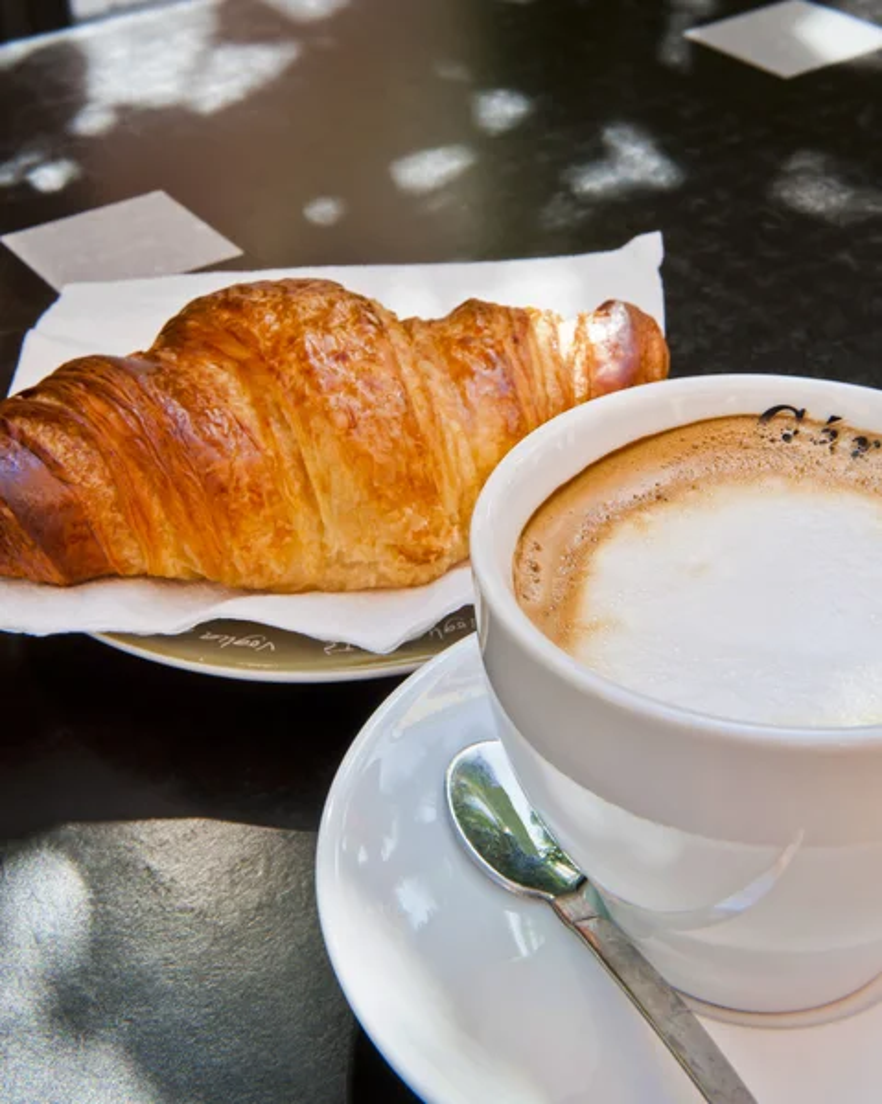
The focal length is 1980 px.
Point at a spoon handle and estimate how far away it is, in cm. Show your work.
Pixel: (656, 1003)
Edges: (566, 895), (741, 1103)
Apparent size = sqrt((741 - 566)^2 + (1103 - 895)^2) = 272 px
Physical size ≈ 4.8 cm
Depth = focal length * physical size / apparent size = 1980 * 4.8 / 272 = 34.9 cm
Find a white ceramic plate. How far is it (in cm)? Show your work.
Pixel: (284, 650)
Edges: (96, 639), (472, 628)
Apparent size = sqrt((472 - 96)^2 + (639 - 628)^2) = 376 px
Physical size ≈ 8.7 cm
Depth = focal length * physical size / apparent size = 1980 * 8.7 / 376 = 45.8 cm
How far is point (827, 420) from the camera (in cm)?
37.8
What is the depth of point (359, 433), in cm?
49.9
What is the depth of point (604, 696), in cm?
31.6
